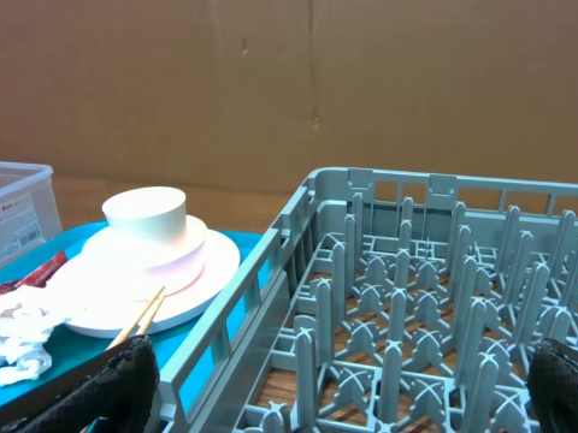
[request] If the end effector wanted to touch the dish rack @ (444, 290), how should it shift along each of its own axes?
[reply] 10.2 cm to the right, 16.0 cm down, 25.4 cm forward
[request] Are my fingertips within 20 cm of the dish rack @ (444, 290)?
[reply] no
